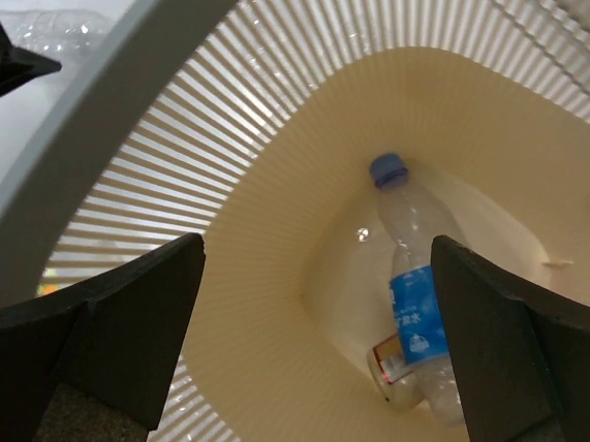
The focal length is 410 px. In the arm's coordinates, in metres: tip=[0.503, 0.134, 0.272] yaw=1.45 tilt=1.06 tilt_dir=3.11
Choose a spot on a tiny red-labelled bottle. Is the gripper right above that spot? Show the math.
Tiny red-labelled bottle: pixel (390, 361)
Spot straight below the gripper: (368, 257)
Offset right in the picture ≈ 0.020 m
Offset up in the picture ≈ -0.085 m
Picture right, in the arm's axes = (cos(yaw), sin(yaw)) = (cos(1.45), sin(1.45)) = (0.121, 0.993)
Picture up, in the arm's axes = (-sin(yaw), cos(yaw)) = (-0.993, 0.121)
Move = offset right × picture right + offset up × picture up = 0.020 × (0.121, 0.993) + (-0.085) × (-0.993, 0.121) = (0.087, 0.010) m
Target = tip + move = (0.503, 0.134) + (0.087, 0.010) = (0.590, 0.144) m
Length of the move = √(0.087² + 0.010²) = 0.088 m
Lined up (within 0.02 m)? 0.088 ≥ 0.02, so no
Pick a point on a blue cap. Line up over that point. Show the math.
Blue cap: pixel (387, 169)
Spot straight below the gripper: (368, 257)
Offset right in the picture ≈ 0.021 m
Offset up in the picture ≈ 0.075 m
Picture right, in the arm's axes = (cos(yaw), sin(yaw)) = (cos(1.45), sin(1.45)) = (0.121, 0.993)
Picture up, in the arm's axes = (-sin(yaw), cos(yaw)) = (-0.993, 0.121)
Move = offset right × picture right + offset up × picture up = 0.021 × (0.121, 0.993) + 0.075 × (-0.993, 0.121) = (-0.072, 0.030) m
Target = tip + move = (0.503, 0.134) + (-0.072, 0.030) = (0.431, 0.164) m
Length of the move = √((-0.072)² + 0.030²) = 0.078 m
Lined up before moving (within 0.02 m)? 0.078 ≥ 0.02, so no
